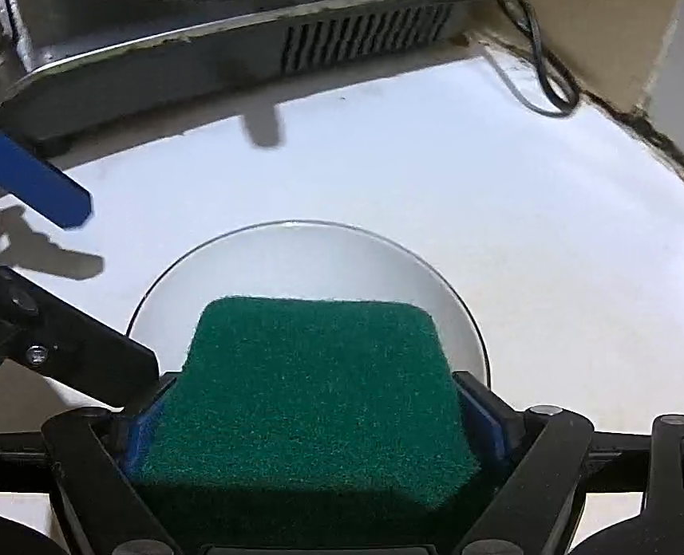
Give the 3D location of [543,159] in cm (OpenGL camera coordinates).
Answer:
(12.9, 7.4, -35.8)

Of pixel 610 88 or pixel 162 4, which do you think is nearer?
pixel 162 4

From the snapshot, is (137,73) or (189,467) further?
(137,73)

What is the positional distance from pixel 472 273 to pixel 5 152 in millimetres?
215

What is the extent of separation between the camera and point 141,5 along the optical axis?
27.9cm

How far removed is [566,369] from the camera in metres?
0.256

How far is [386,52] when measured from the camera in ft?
1.364

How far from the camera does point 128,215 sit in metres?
0.286

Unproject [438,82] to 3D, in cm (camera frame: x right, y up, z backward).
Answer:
(6.9, 13.8, -40.5)

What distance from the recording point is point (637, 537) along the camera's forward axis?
0.057 meters

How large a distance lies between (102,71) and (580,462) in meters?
0.275

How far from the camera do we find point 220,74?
1.083ft

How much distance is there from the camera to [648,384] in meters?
0.254

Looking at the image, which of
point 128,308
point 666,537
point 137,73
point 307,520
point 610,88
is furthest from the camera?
point 610,88

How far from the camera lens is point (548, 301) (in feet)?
0.925

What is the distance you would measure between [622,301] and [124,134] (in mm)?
294

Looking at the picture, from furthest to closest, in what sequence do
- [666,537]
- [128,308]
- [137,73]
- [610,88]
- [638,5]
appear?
[610,88], [638,5], [137,73], [128,308], [666,537]

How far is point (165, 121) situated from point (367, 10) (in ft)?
0.453

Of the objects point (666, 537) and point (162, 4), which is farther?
point (162, 4)

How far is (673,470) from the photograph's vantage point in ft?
0.233

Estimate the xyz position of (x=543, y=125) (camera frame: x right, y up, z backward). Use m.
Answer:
(0.139, 0.103, -0.386)

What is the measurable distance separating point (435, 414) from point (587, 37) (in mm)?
387

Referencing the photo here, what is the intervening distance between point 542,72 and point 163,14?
25.0cm
